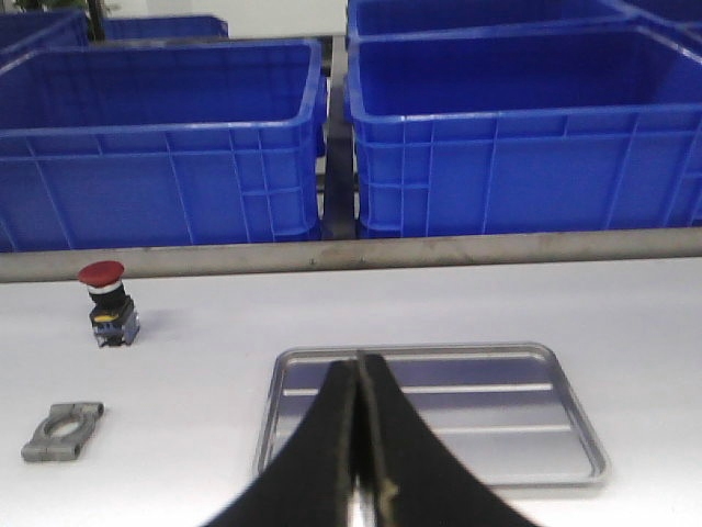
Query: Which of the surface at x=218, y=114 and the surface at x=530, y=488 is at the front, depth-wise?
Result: the surface at x=530, y=488
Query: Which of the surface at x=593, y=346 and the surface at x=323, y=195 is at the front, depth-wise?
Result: the surface at x=593, y=346
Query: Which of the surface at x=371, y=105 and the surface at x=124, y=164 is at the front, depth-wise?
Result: the surface at x=124, y=164
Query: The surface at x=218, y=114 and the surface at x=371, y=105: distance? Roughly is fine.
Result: 24 cm
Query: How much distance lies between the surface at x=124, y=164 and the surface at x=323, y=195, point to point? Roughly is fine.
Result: 24 cm
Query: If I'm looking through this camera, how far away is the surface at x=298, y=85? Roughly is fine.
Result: 82 cm
